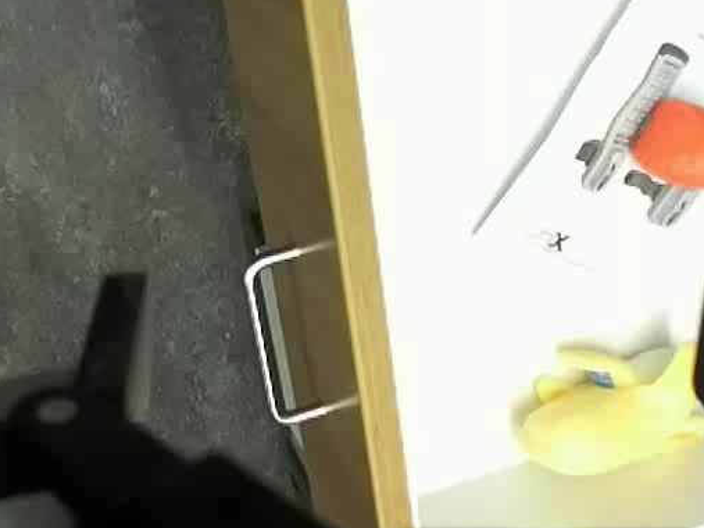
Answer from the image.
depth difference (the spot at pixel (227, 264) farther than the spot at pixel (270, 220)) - 82.3cm.
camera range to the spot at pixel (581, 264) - 64.7cm.
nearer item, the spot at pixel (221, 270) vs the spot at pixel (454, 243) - The spot at pixel (454, 243).
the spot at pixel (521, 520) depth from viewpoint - 67.3cm.
